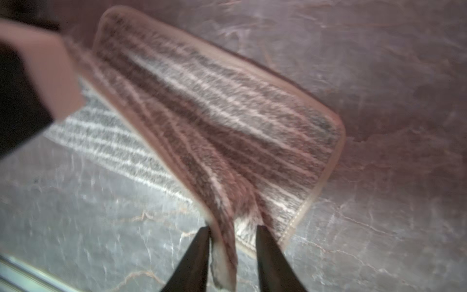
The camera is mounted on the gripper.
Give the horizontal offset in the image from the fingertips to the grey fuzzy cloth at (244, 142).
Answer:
Maybe 0.011m to the right.
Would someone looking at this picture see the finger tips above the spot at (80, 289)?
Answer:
Yes.
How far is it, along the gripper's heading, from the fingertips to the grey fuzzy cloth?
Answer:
Approx. 0.074m.
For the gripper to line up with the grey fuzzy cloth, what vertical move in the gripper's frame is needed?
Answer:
Target offset 0.021m up.
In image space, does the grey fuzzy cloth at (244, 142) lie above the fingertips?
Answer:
Yes.
